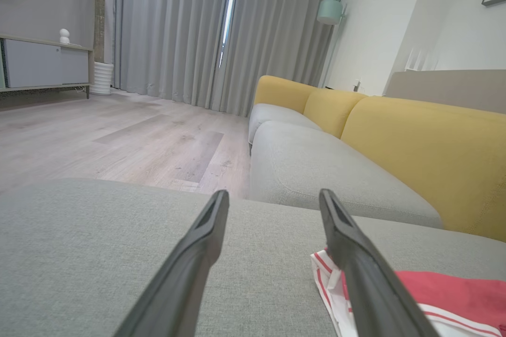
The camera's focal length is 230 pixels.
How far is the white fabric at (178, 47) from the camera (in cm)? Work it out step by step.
Physical span ≈ 137.9 cm
Edges: (116, 38), (217, 54)
Span in pixels = √((217 − 116)² + (54 − 38)²) = 102 px
Depth = focal length × physical span ÷ span in pixels = 230 × 137.9 ÷ 102 = 311.0 cm
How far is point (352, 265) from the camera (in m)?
0.07
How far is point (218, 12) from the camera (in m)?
3.05
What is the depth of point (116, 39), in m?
3.04
